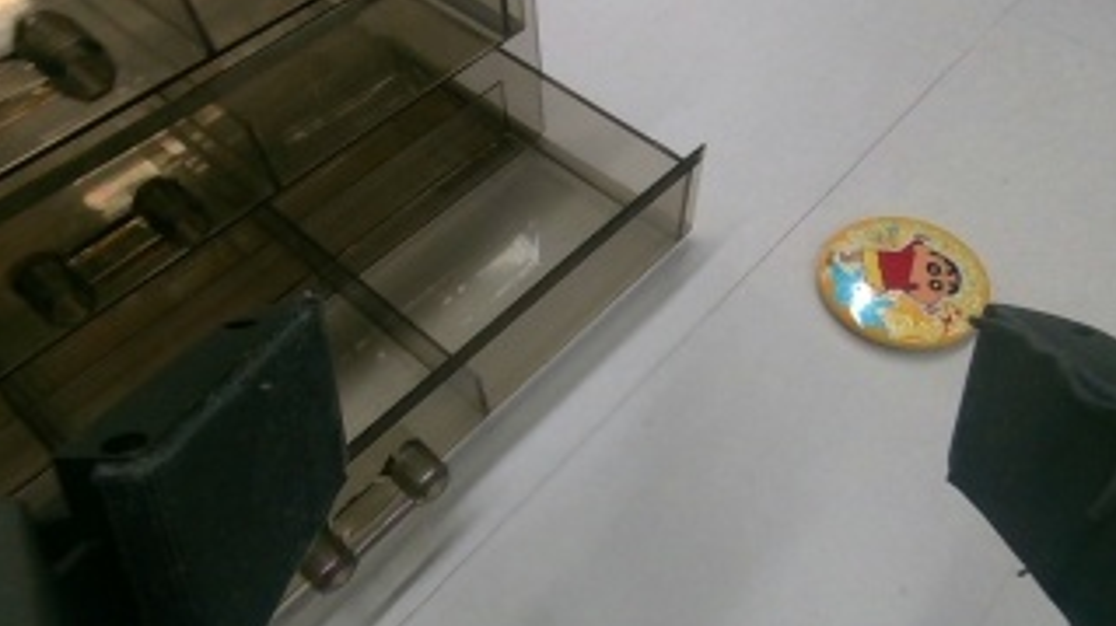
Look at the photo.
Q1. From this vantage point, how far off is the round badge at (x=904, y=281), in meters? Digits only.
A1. 0.20

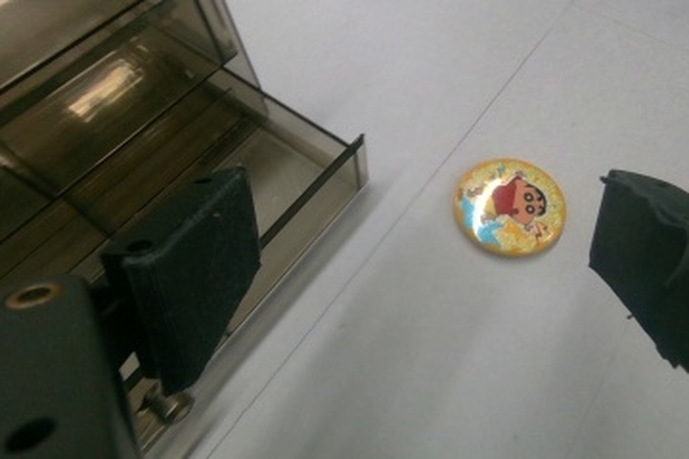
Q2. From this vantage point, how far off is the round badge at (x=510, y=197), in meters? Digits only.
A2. 0.16

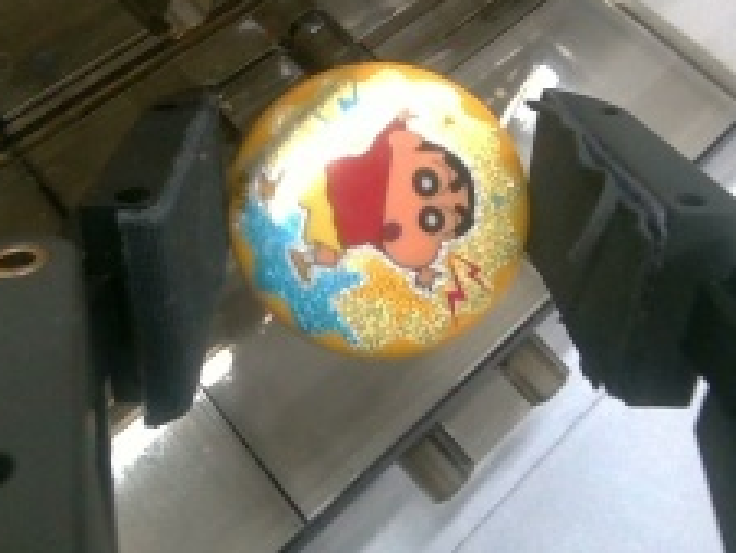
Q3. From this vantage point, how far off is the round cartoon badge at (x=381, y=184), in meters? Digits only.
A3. 0.09

